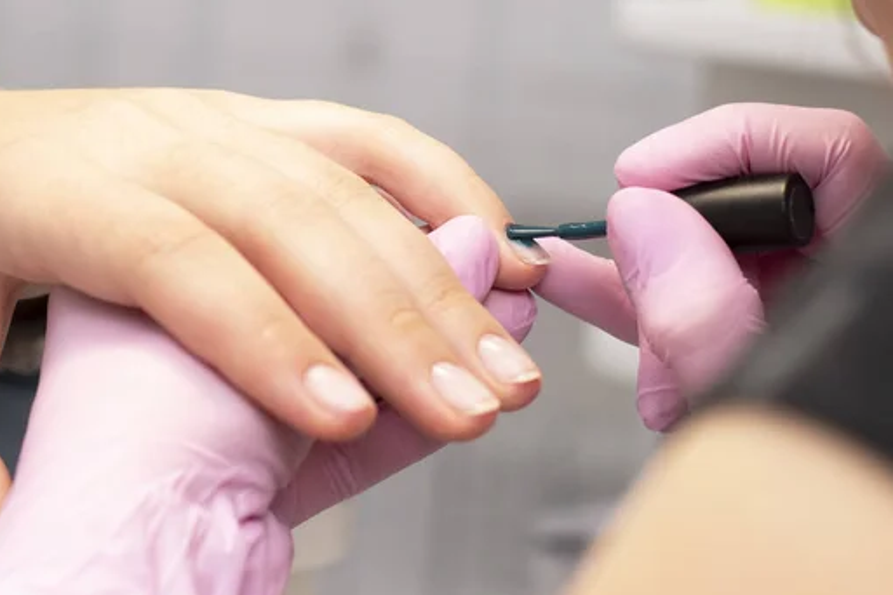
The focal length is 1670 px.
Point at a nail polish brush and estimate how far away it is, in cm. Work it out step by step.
Position in the image: (726, 213)
Endpoints: (507, 230), (813, 206)
Size in pixels = √((813 − 507)² + (230 − 206)²) = 307 px
True size ≈ 6.1 cm
Depth = focal length × true size / size in pixels = 1670 × 6.1 / 307 = 33.2 cm
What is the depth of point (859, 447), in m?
0.22
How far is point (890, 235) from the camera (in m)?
0.22
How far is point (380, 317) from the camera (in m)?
0.31
